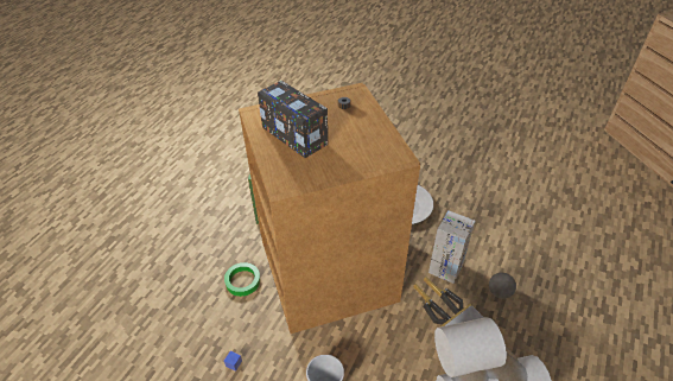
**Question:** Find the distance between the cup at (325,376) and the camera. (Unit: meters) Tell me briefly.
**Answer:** Maybe 1.23 m.

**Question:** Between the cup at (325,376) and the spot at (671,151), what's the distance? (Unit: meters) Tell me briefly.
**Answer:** I'd say 1.32 m.

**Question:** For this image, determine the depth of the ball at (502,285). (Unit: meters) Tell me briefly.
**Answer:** Looks like 1.36 m.

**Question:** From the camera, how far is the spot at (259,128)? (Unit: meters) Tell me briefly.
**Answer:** 1.14 m.

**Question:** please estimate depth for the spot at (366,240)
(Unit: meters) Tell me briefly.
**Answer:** That's 1.15 m.

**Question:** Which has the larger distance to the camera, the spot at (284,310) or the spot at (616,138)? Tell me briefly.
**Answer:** The spot at (616,138).

